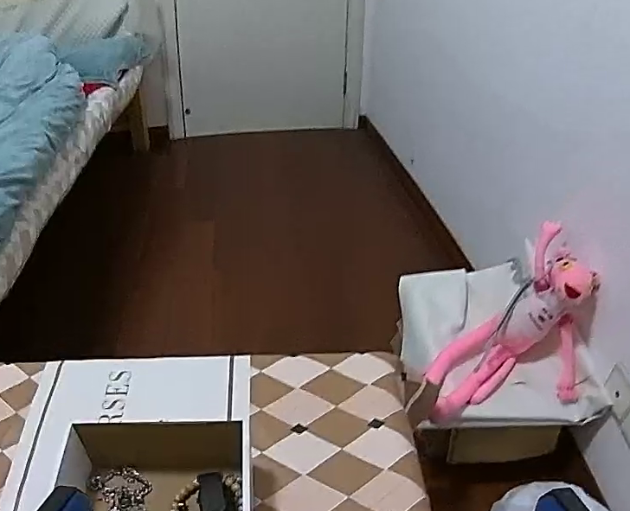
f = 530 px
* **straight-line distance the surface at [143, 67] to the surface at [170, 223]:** 0.76 metres
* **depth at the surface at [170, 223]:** 1.87 metres
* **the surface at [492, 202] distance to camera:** 1.35 metres
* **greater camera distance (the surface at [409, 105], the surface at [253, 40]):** the surface at [253, 40]
